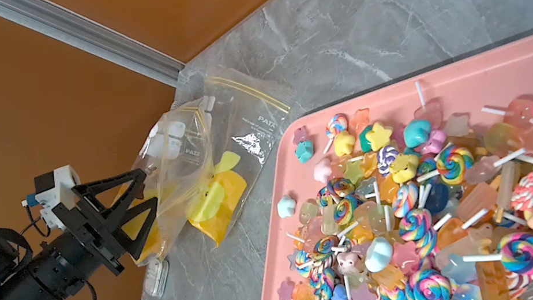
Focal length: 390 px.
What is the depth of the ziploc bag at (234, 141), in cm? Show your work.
Actual size ≈ 20.2 cm
Opposite edges: (209, 235), (252, 77)
Size in the image = √((252 − 209)² + (235 − 77)²) = 164 px
Depth = focal length × actual size / size in the image = 390 × 20.2 / 164 = 48.0 cm
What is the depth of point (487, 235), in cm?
24.6
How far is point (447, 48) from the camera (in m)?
0.329
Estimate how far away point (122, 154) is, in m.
0.773
